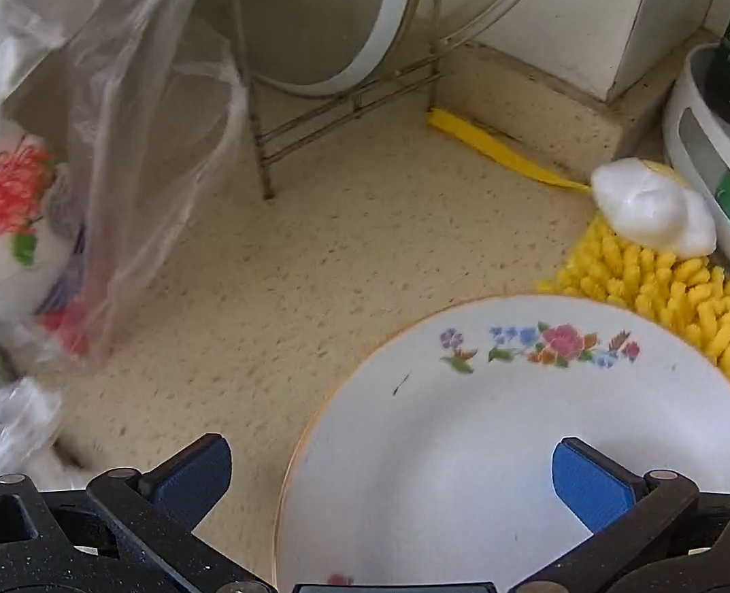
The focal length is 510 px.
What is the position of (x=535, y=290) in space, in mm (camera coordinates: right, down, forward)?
(72, -3, 207)

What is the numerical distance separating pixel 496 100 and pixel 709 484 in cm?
21.7

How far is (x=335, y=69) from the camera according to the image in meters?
0.216

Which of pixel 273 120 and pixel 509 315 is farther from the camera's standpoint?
pixel 273 120

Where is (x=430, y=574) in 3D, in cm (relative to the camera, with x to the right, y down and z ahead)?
(1.7, 7.6, 12.4)

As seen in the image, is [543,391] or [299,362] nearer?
[543,391]

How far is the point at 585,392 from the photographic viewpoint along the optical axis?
0.157 meters

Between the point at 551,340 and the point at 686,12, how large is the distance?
29.4 cm

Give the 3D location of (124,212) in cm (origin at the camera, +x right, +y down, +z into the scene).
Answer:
(-8.6, -3.1, 16.6)

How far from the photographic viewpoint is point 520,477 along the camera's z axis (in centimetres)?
14.1

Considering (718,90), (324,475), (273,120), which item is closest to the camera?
(324,475)

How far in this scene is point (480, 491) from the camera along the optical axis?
139mm

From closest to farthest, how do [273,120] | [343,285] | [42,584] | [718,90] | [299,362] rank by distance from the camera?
1. [42,584]
2. [299,362]
3. [343,285]
4. [273,120]
5. [718,90]

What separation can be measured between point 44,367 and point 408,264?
0.521ft

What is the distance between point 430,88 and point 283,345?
17.5cm

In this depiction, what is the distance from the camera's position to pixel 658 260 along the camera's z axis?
19.1 centimetres

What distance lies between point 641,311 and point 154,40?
20.0cm

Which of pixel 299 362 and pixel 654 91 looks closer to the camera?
pixel 299 362

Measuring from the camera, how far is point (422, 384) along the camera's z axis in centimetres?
15.4

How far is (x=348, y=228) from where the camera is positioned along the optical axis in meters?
0.226

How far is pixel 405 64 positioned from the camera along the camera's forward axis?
9.88 inches

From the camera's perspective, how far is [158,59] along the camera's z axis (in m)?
0.144

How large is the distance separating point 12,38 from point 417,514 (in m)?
0.182
